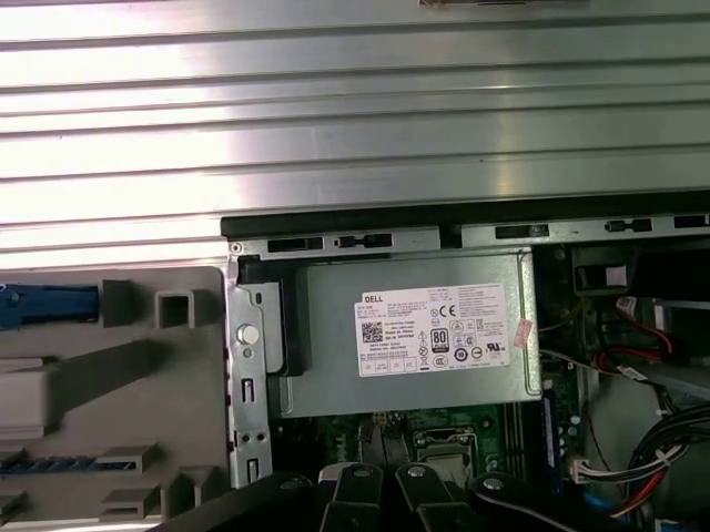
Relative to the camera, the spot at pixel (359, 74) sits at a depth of 387 millimetres.
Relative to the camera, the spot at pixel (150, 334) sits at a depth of 371 millimetres.
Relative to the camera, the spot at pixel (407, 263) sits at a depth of 222 millimetres.
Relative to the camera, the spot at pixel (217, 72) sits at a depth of 384 millimetres.
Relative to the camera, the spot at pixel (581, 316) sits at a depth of 370 millimetres.
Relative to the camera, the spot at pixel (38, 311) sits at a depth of 269 millimetres.
